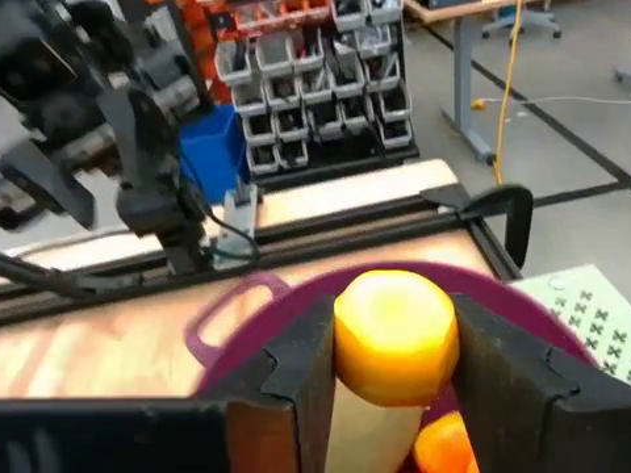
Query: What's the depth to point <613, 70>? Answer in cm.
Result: The camera is separated from point <613, 70> by 282.1 centimeters.
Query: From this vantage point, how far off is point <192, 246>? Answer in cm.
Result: The distance from the camera to point <192, 246> is 54.1 centimeters.
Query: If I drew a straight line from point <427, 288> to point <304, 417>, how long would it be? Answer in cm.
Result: From point <427, 288> to point <304, 417> it is 4.3 centimeters.
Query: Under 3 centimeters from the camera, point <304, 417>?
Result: No
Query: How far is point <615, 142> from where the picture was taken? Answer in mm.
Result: From the lens, point <615, 142> is about 2127 millimeters away.
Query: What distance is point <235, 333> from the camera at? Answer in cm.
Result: The estimated depth of point <235, 333> from the camera is 18.6 centimeters.
